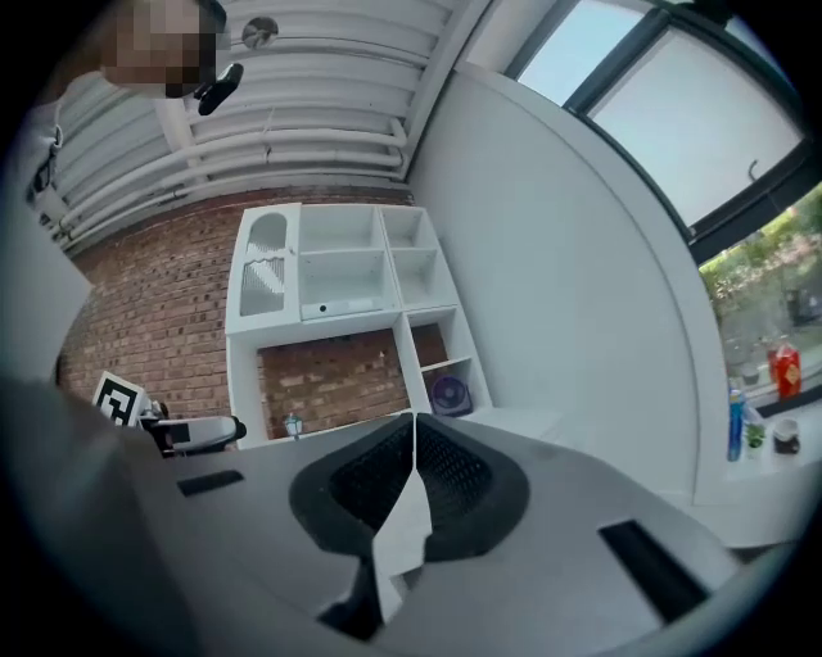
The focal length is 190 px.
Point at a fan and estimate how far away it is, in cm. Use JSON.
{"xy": [450, 395], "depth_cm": 80.4}
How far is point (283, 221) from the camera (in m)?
0.795
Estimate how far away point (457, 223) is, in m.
1.085
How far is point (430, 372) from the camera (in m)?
0.955
